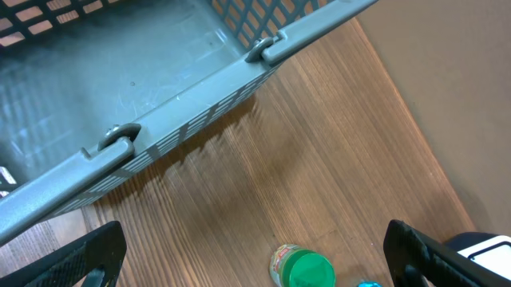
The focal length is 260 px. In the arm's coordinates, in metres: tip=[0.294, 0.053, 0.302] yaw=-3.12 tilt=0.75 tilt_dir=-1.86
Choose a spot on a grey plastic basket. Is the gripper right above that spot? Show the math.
Grey plastic basket: at (146, 66)
Spot straight below the gripper: (197, 215)
Gap right in the image ~ -0.091 m
Gap up in the image ~ 0.218 m
Image right, in the arm's axes = (cos(yaw), sin(yaw)) = (cos(-3.12), sin(-3.12)) = (-1.000, -0.022)
Image up, in the arm's axes = (-sin(yaw), cos(yaw)) = (0.022, -1.000)
Move = gap right * image right + gap up * image up = -0.091 * (-1.000, -0.022) + 0.218 * (0.022, -1.000) = (0.096, -0.216) m
Target = tip + move = (0.294, 0.053) + (0.096, -0.216) = (0.390, -0.163) m
Distance to move = sqrt(0.096**2 + (-0.216)**2) = 0.236 m
Lined up (within 0.02 m)? 0.236 >= 0.02, so no
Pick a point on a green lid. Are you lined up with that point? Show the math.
Green lid: at (313, 273)
Spot straight below the gripper: (197, 215)
Gap right in the image ~ 0.146 m
Gap up in the image ~ -0.072 m
Image right, in the arm's axes = (cos(yaw), sin(yaw)) = (cos(-3.12), sin(-3.12)) = (-1.000, -0.022)
Image up, in the arm's axes = (-sin(yaw), cos(yaw)) = (0.022, -1.000)
Move = gap right * image right + gap up * image up = 0.146 * (-1.000, -0.022) + (-0.072) * (0.022, -1.000) = (-0.148, 0.069) m
Target = tip + move = (0.294, 0.053) + (-0.148, 0.069) = (0.146, 0.122) m
Distance to move = sqrt((-0.148)**2 + 0.069**2) = 0.163 m
Lined up (within 0.02 m)? 0.163 >= 0.02, so no
